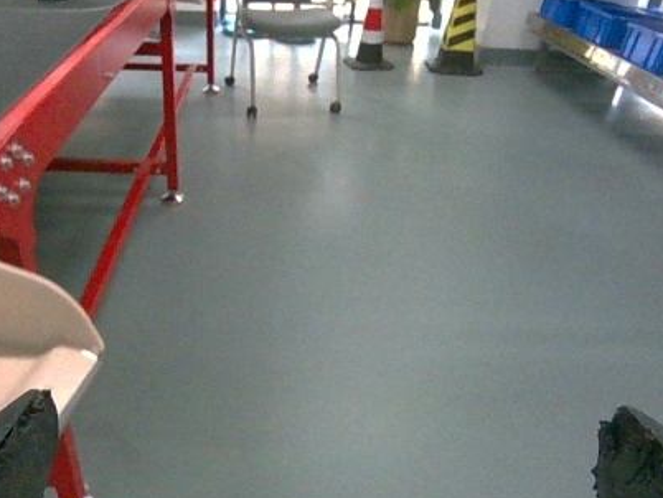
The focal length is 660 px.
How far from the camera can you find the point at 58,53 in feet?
3.89

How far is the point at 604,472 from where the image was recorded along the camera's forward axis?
102 mm

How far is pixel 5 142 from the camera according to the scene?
83.1 cm

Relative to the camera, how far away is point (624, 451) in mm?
96

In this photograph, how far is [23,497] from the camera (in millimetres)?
84

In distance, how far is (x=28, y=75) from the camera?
1.06 meters

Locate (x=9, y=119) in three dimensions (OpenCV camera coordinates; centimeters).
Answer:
(-45.3, -18.4, 89.5)

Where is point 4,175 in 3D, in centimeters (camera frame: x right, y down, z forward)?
(-41.9, -9.5, 81.3)

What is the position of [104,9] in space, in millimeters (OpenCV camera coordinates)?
(-538, -573, 1537)

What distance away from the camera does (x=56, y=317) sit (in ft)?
0.90

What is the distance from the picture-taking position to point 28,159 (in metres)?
0.89

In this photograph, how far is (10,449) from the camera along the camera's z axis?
7.9 cm
